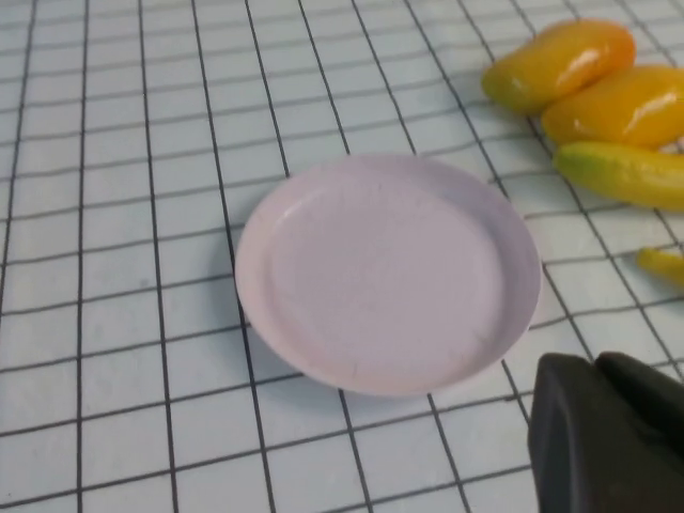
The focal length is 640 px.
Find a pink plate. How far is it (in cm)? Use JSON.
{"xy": [384, 274], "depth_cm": 40.3}
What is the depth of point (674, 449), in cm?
7.9
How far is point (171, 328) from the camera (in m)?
0.39
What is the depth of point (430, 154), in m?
0.47
